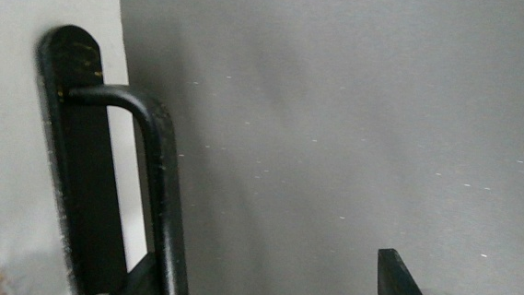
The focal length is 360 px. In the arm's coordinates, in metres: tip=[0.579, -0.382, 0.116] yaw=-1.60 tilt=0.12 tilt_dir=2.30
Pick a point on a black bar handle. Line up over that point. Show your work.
Black bar handle: at (165, 190)
Where the gripper would land: (299, 188)
Error right in the image ≈ -0.037 m
Error up in the image ≈ 0.048 m
Image right, in the arm's axes = (cos(yaw), sin(yaw)) = (cos(-1.60), sin(-1.60)) = (-0.029, -1.000)
Image up, in the arm's axes = (-sin(yaw), cos(yaw)) = (1.000, -0.029)
Move = error right · image right + error up · image up = -0.037 · (-0.029, -1.000) + 0.048 · (1.000, -0.029) = (0.049, 0.036) m
New position = tip + move = (0.579, -0.382) + (0.049, 0.036) = (0.628, -0.346) m
Length of the move = √(0.049² + 0.036²) = 0.061 m
Lined up already (within 0.02 m)? 0.061 ≥ 0.02, so no
